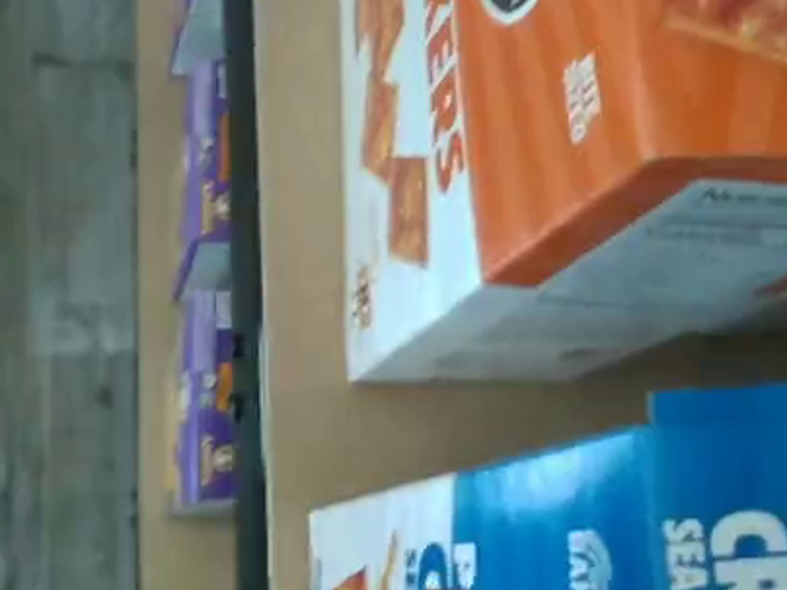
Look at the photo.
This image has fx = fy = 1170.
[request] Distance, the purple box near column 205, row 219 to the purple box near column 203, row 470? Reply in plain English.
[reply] Straight line: 167mm.
